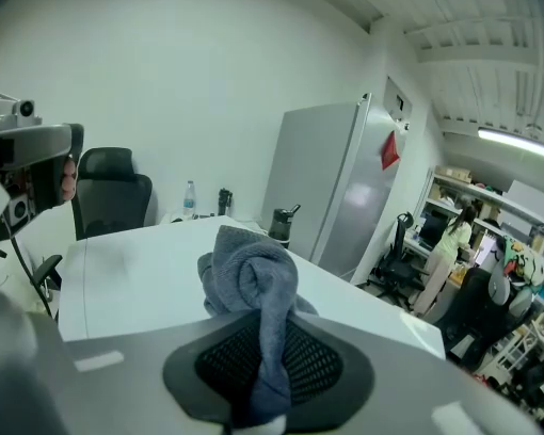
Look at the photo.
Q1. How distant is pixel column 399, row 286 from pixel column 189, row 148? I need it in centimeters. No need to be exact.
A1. roughly 258 cm

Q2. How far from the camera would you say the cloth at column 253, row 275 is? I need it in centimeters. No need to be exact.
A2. roughly 10 cm

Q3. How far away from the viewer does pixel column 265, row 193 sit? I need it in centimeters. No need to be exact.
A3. roughly 113 cm

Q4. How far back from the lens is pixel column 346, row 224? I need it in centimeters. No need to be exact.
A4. roughly 66 cm

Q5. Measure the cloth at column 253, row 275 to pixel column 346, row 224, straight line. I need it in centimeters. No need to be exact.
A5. roughly 65 cm

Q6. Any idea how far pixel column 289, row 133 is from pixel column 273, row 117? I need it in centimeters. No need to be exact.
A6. roughly 23 cm

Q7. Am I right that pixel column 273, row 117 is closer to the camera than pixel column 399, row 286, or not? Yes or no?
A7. yes

